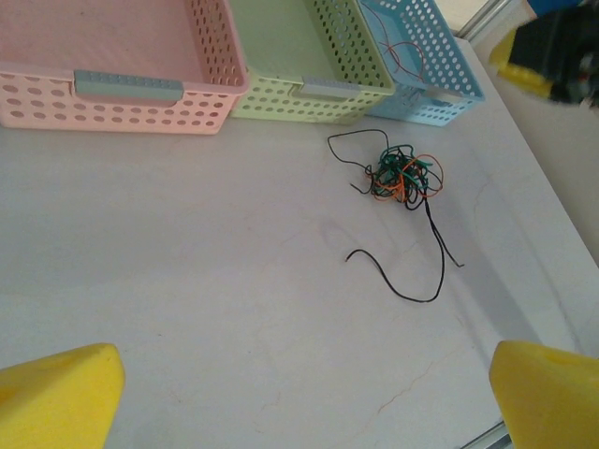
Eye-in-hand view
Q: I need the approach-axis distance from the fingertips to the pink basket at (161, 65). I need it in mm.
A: The pink basket at (161, 65) is 375 mm ahead.
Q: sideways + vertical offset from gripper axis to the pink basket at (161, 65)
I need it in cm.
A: Move 15.9 cm to the left and 5.5 cm up.
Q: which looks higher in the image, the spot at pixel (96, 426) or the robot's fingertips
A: The robot's fingertips are higher in the image.
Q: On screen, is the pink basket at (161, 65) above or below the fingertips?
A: The pink basket at (161, 65) appears above the fingertips in the photo.
